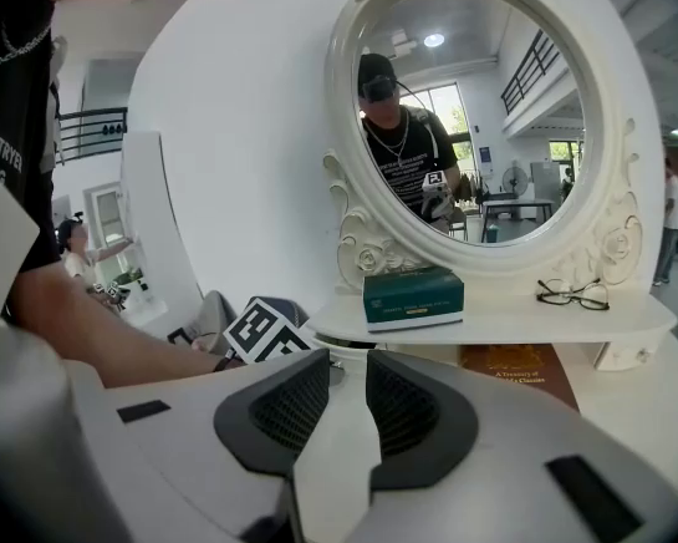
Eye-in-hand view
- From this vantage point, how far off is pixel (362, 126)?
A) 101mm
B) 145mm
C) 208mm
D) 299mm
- D)
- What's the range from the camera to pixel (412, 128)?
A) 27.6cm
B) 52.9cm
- A)
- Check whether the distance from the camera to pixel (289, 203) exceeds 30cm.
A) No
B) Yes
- B)
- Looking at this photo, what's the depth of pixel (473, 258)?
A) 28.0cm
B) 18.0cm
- A)
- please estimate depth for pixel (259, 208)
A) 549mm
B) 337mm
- A)
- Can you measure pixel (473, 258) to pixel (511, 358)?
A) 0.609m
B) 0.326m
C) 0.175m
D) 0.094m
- C)
